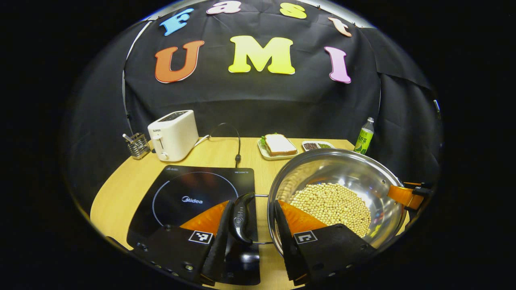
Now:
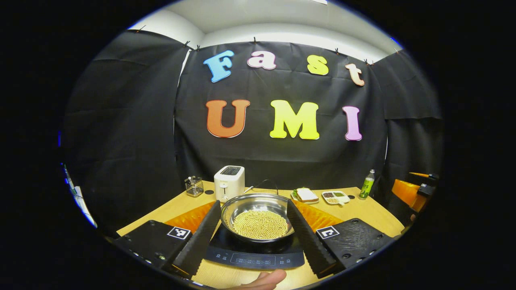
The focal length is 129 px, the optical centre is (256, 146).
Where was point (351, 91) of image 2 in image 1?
[335, 37]
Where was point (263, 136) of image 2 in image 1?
[221, 73]
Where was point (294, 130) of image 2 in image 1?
[261, 64]
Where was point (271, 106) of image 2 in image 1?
[230, 42]
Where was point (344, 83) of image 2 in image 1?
[326, 28]
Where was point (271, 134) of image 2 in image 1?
[231, 69]
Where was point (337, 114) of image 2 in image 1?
[318, 52]
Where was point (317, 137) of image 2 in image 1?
[292, 71]
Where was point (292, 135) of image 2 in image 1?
[259, 69]
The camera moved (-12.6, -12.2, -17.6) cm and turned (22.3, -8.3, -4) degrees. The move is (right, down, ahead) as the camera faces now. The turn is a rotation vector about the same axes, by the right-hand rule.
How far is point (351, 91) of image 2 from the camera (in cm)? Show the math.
Match in image 1: (335, 37)
Lens distortion: too large to triangulate
Estimated depth ≈ 80.1 cm
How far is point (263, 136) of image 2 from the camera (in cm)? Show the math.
Match in image 1: (221, 73)
Lens distortion: too large to triangulate
Estimated depth ≈ 89.4 cm
